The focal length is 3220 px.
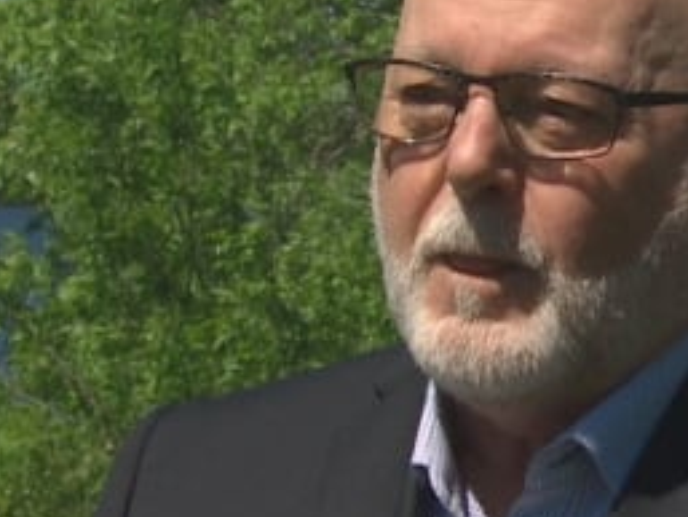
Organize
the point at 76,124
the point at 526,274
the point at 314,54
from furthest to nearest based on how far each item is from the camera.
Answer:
the point at 314,54 > the point at 76,124 > the point at 526,274

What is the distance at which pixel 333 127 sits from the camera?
1445 cm

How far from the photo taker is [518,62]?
246cm

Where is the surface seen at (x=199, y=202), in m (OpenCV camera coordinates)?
(-0.51, -0.20, 11.41)

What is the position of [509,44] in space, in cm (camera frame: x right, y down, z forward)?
(13, -16, 246)

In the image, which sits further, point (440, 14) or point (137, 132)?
point (137, 132)

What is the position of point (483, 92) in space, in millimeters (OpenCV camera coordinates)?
(106, -127, 2462)

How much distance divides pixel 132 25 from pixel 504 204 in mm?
9130

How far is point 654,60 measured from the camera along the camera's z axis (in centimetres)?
246

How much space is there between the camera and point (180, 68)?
11405 mm

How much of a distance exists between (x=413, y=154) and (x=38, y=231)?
1018 centimetres

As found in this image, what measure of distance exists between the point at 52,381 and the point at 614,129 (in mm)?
9541

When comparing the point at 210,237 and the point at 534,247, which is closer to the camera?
the point at 534,247

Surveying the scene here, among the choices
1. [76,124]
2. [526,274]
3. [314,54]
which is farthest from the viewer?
[314,54]

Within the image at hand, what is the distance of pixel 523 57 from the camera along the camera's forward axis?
2.46m

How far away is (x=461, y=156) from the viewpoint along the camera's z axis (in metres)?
2.46

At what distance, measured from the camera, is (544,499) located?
251 centimetres

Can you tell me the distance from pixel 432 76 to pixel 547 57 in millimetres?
100

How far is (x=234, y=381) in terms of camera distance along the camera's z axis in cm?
1052

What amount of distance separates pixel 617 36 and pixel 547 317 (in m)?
0.22

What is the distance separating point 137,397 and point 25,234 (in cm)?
178

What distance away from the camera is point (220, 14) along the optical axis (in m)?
14.6

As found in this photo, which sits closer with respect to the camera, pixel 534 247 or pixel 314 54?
pixel 534 247
